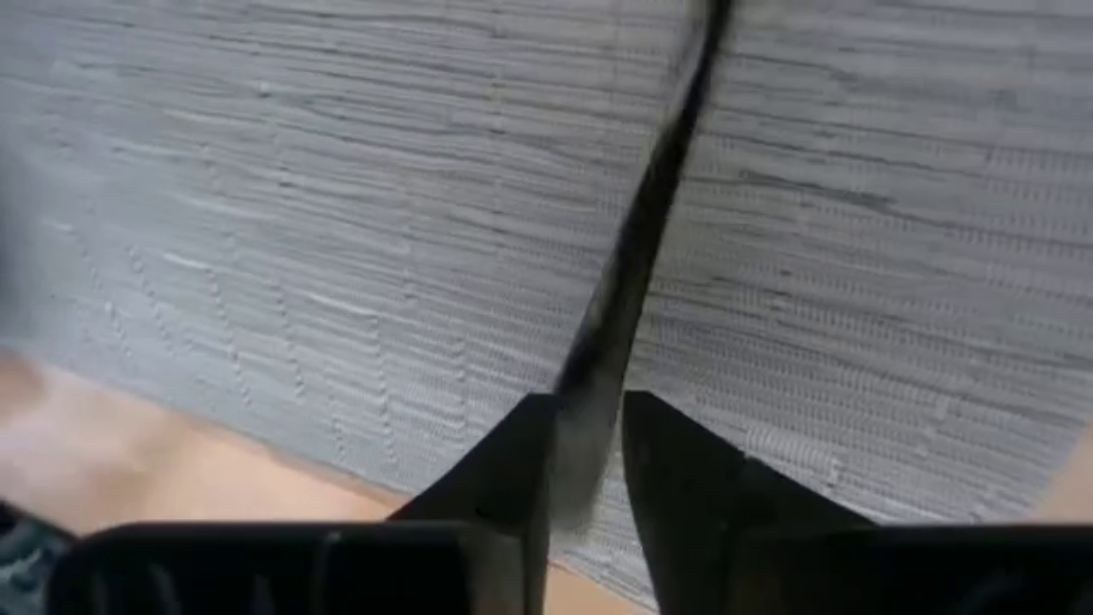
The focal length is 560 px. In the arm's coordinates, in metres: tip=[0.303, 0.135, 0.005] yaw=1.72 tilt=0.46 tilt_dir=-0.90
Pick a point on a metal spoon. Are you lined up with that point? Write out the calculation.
Metal spoon: pixel (624, 308)
Going straight down, the gripper lands at: (607, 379)
Gap right in the image ≈ 0.002 m
Gap up in the image ≈ 0.017 m
Image right, in the arm's axes = (cos(yaw), sin(yaw)) = (cos(1.72), sin(1.72)) = (-0.149, 0.989)
Image up, in the arm's axes = (-sin(yaw), cos(yaw)) = (-0.989, -0.149)
Move = gap right × image right + gap up × image up = 0.002 × (-0.149, 0.989) + 0.017 × (-0.989, -0.149) = (-0.017, -0.001) m
Goal = tip + move = (0.303, 0.135) + (-0.017, -0.001) = (0.286, 0.134) m
Distance to move = √((-0.017)² + (-0.001)²) = 0.017 m
Lined up (within 0.02 m)? 0.017 < 0.02, so yes
